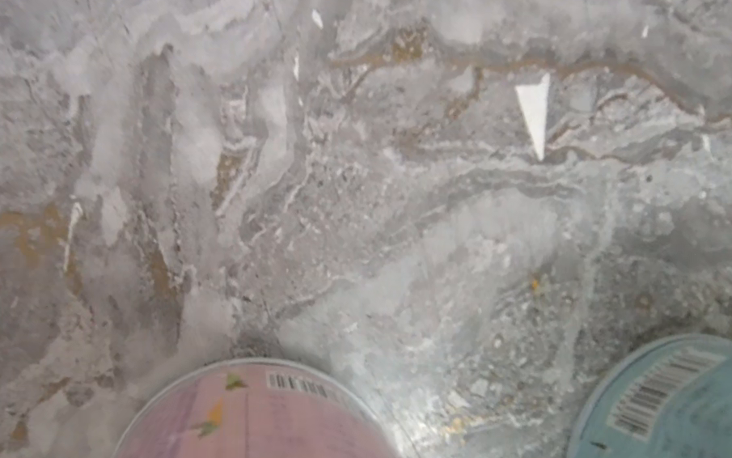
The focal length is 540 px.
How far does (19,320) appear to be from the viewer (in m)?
0.110

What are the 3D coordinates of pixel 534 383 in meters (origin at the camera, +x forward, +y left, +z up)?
(0.157, -0.044, -0.040)

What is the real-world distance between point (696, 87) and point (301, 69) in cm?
11.1

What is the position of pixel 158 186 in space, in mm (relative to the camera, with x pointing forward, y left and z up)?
(122, 49, 9)

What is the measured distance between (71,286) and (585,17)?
0.146 metres

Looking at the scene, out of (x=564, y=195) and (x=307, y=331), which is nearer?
(x=307, y=331)

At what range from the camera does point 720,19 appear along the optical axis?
178mm

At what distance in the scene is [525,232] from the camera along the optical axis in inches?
6.16

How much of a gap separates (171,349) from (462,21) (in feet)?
0.346

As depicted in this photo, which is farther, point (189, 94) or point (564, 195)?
point (564, 195)

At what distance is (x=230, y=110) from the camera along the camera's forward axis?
0.129 meters

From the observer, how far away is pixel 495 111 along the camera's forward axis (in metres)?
0.154

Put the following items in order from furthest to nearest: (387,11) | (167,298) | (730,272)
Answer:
(730,272) → (387,11) → (167,298)

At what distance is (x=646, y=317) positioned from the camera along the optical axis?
0.557 feet

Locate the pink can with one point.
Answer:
(252, 453)

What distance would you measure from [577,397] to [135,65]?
0.142 meters

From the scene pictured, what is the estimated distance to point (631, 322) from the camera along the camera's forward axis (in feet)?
0.552

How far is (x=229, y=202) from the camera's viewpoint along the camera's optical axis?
0.128 metres
